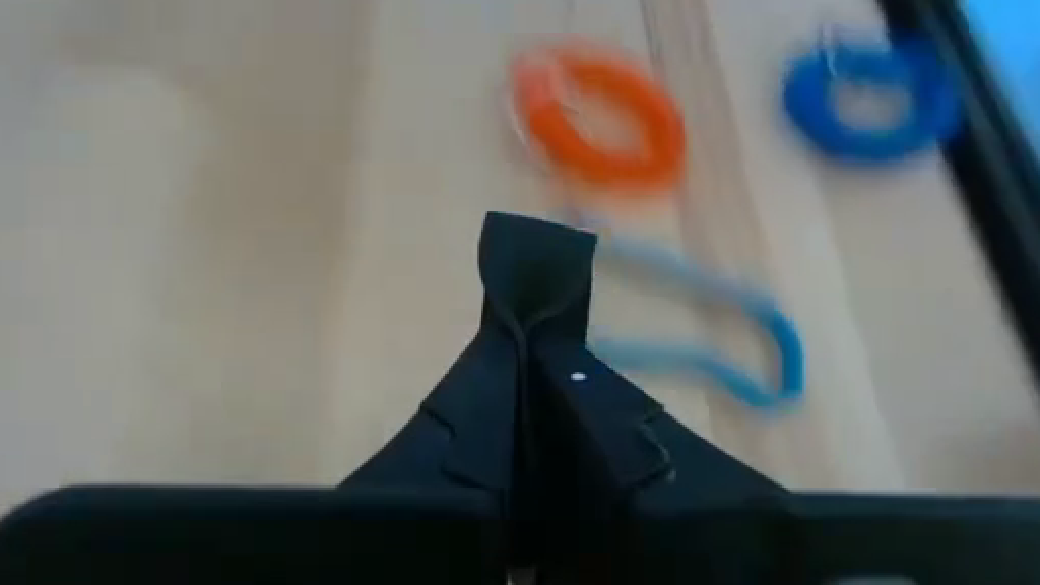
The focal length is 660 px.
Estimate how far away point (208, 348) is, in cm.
16.4
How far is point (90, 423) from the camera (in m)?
0.153
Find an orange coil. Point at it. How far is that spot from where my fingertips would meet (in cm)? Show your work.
Where the fingertips would meet: at (515, 357), depth: about 11.0 cm
Orange coil: at (567, 66), depth: about 21.8 cm
Forward = object depth - fingertip depth = 21.8 - 11.0 = 10.8 cm
Right of the fingertips: about 2.7 cm
Down from the fingertips: about -7.7 cm
Straight-line distance = sqrt(forward^2 + right^2 + down^2) = sqrt(10.8^2 + 2.7^2 + (-7.7)^2) = 13.5 cm
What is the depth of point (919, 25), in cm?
23.8
